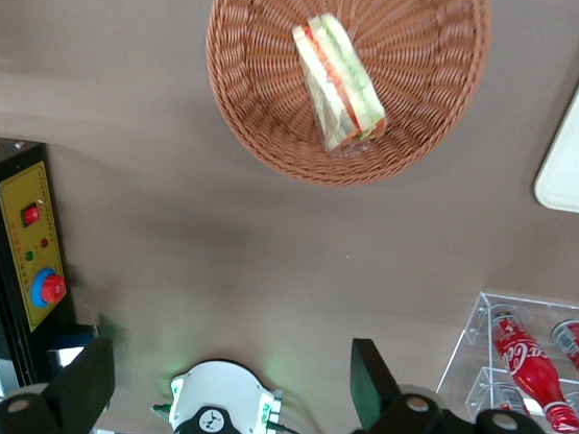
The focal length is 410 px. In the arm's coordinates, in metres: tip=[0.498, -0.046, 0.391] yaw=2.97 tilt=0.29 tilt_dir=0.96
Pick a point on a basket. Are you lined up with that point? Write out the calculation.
Basket: pixel (273, 137)
Where the gripper would land: (291, 130)
Offset right in the picture: about -0.022 m
Offset up in the picture: about -0.005 m
Picture right, in the arm's axes = (cos(yaw), sin(yaw)) = (cos(2.97), sin(2.97)) = (-0.985, 0.171)
Picture up, in the arm's axes = (-sin(yaw), cos(yaw)) = (-0.171, -0.985)
Move = offset right * picture right + offset up * picture up = -0.022 * (-0.985, 0.171) + (-0.005) * (-0.171, -0.985) = (0.023, 0.001) m
Target = tip + move = (0.498, -0.046) + (0.023, 0.001) = (0.521, -0.045) m
Distance to move = sqrt(0.023^2 + 0.001^2) = 0.023 m
Lined up (within 0.02 m)? 0.023 >= 0.02, so no
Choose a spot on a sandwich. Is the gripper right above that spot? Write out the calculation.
Sandwich: pixel (337, 87)
Where the gripper would land: (291, 130)
Offset right in the picture: about 0.049 m
Offset up in the picture: about 0.063 m
Picture right, in the arm's axes = (cos(yaw), sin(yaw)) = (cos(2.97), sin(2.97)) = (-0.985, 0.171)
Picture up, in the arm's axes = (-sin(yaw), cos(yaw)) = (-0.171, -0.985)
Move = offset right * picture right + offset up * picture up = 0.049 * (-0.985, 0.171) + 0.063 * (-0.171, -0.985) = (-0.059, -0.054) m
Target = tip + move = (0.498, -0.046) + (-0.059, -0.054) = (0.439, -0.100) m
Distance to move = sqrt((-0.059)^2 + (-0.054)^2) = 0.080 m
Lined up (within 0.02 m)? 0.080 >= 0.02, so no
